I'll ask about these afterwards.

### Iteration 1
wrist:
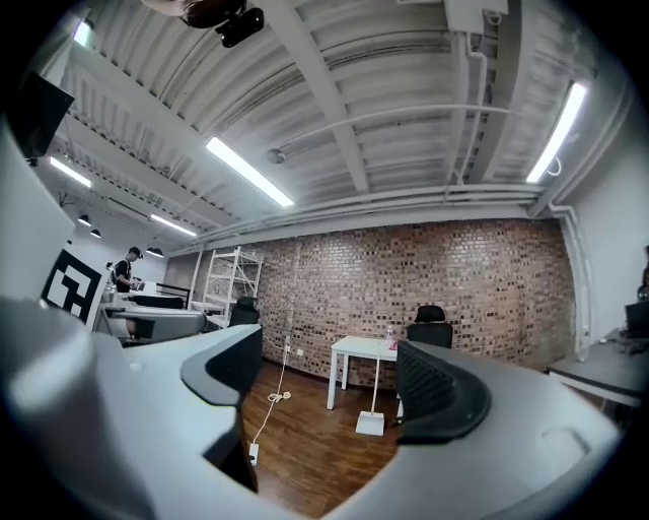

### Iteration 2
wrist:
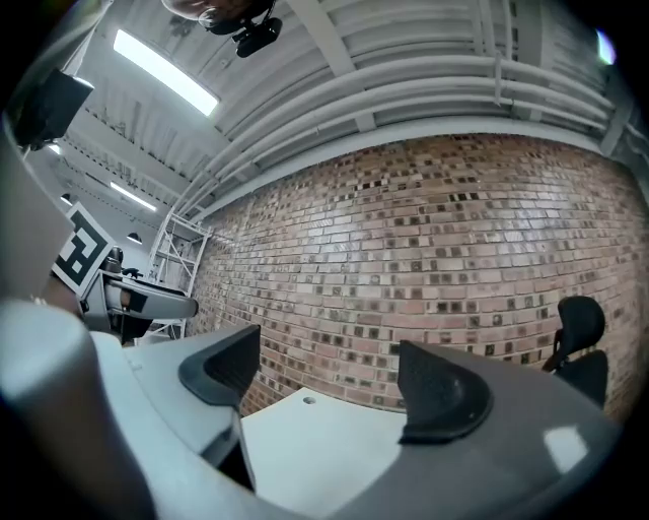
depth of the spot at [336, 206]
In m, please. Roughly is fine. 0.9m
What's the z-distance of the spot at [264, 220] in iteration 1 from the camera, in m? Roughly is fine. 2.7m
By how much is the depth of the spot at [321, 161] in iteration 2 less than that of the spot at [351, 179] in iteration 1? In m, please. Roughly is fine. 0.9m
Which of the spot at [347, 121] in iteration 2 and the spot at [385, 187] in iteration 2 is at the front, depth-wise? the spot at [385, 187] in iteration 2
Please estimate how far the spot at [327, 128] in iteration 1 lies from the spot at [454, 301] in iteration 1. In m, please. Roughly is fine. 2.3m
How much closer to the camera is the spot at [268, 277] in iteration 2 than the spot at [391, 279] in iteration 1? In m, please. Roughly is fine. 0.9m
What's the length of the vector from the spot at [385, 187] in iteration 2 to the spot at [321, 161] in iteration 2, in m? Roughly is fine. 0.7m
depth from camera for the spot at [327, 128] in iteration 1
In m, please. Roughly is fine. 1.1m
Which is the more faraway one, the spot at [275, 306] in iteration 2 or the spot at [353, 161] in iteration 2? the spot at [353, 161] in iteration 2
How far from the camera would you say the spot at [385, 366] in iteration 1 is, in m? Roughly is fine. 1.6m
